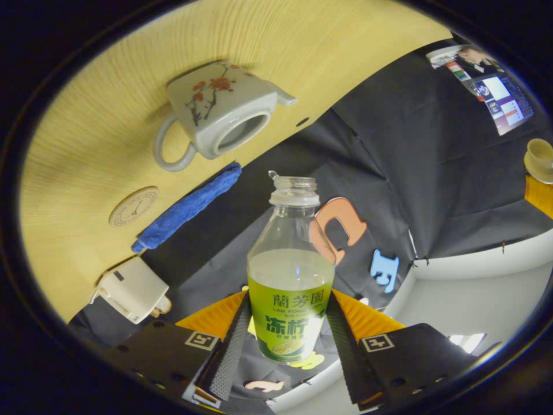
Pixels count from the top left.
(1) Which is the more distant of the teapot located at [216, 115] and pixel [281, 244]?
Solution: pixel [281, 244]
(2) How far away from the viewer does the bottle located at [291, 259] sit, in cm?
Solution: 10.6
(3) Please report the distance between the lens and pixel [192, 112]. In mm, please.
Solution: 85
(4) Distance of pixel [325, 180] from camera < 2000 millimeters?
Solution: yes
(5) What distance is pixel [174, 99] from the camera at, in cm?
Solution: 8.6
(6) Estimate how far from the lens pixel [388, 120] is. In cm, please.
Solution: 66.2
